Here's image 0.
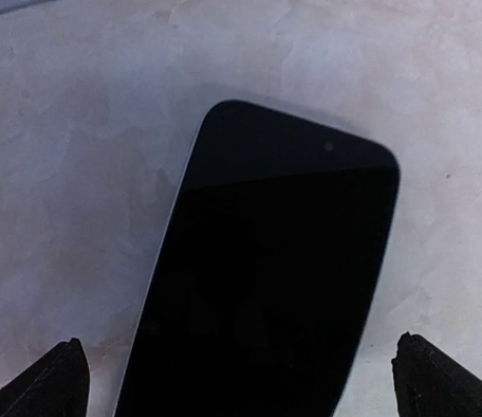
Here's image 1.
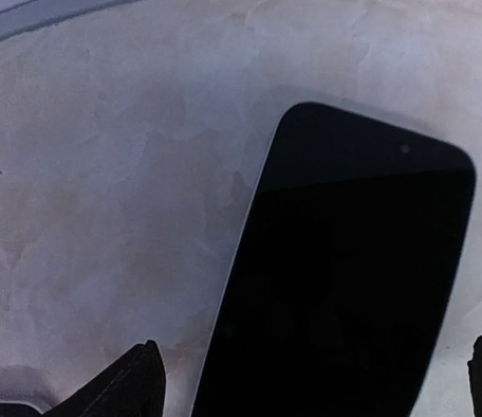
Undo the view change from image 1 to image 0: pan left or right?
left
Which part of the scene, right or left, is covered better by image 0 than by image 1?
right
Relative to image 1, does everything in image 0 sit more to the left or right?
left
